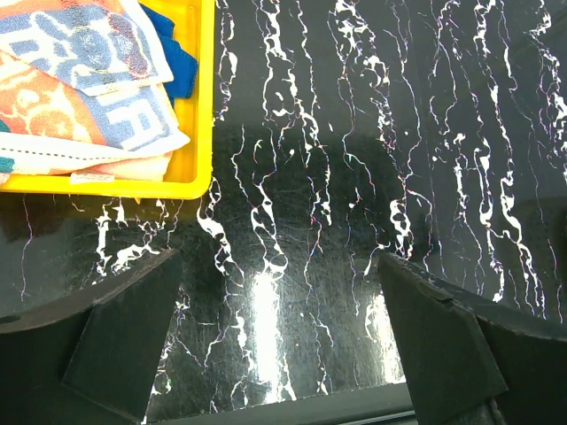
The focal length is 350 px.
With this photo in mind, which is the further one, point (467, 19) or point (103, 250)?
point (467, 19)

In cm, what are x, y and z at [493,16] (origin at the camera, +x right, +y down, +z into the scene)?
(31.5, -30.1, 51.4)

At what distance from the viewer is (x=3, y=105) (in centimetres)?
25.0

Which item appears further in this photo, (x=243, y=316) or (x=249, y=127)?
(x=249, y=127)

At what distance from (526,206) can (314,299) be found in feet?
1.075

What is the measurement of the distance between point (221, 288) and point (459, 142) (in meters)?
0.355

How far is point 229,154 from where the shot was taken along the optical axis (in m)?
0.367

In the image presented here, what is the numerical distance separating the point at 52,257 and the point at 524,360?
35.1 centimetres

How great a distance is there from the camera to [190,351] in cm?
32.2

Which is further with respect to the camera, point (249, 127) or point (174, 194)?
point (249, 127)

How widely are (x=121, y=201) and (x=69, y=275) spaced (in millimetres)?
80

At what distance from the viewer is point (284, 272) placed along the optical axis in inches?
14.15

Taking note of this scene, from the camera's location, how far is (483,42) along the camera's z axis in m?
0.499

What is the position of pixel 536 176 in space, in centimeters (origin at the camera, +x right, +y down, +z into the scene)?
(35.2, -5.5, 47.7)

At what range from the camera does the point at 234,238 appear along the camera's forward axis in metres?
0.352

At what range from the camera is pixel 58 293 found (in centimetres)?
30.2

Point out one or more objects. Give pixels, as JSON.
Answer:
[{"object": "tray", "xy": [190, 168]}]

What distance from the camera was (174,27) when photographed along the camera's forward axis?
0.374m
